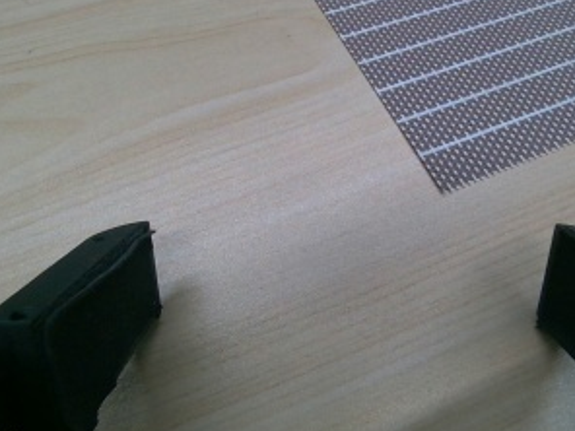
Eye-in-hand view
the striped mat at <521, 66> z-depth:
130 mm
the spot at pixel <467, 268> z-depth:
100 mm
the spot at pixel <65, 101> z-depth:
133 mm
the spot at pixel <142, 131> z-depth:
126 mm
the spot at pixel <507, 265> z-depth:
100 mm
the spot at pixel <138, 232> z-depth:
85 mm
